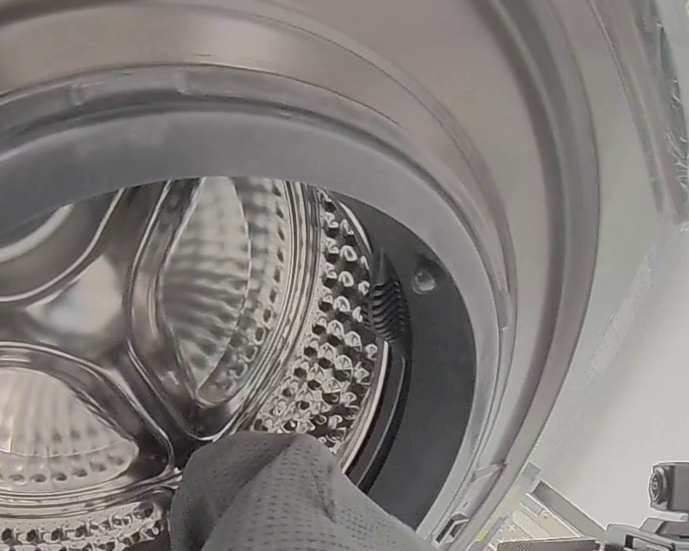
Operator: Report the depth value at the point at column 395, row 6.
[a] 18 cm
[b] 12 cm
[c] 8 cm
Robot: b
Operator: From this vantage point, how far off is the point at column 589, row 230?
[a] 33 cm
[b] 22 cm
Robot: b
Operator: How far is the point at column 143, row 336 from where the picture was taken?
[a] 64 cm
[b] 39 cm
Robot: b
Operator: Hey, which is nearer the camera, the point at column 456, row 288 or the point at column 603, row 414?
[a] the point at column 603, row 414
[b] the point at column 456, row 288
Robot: b
